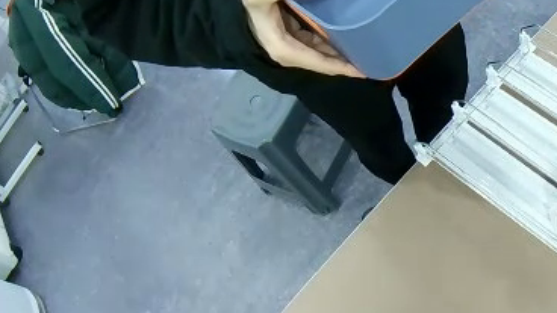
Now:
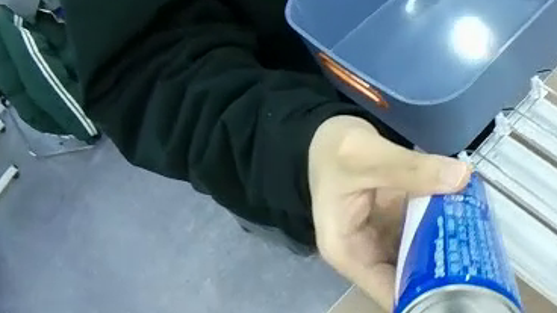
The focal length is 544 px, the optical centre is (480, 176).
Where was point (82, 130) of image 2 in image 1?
[104, 104]
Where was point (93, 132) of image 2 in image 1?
[114, 105]
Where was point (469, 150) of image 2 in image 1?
[461, 100]
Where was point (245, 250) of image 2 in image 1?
[266, 211]
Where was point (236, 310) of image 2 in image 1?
[257, 269]
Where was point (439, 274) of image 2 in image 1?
moved
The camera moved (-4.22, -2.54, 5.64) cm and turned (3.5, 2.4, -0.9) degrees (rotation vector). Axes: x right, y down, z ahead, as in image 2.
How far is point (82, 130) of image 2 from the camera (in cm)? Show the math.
Match in image 1: (104, 104)
Lens distortion: too large to triangulate
Depth ≈ 166.3 cm
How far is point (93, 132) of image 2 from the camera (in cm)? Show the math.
Match in image 1: (114, 105)
Lens distortion: too large to triangulate
Depth ≈ 169.1 cm
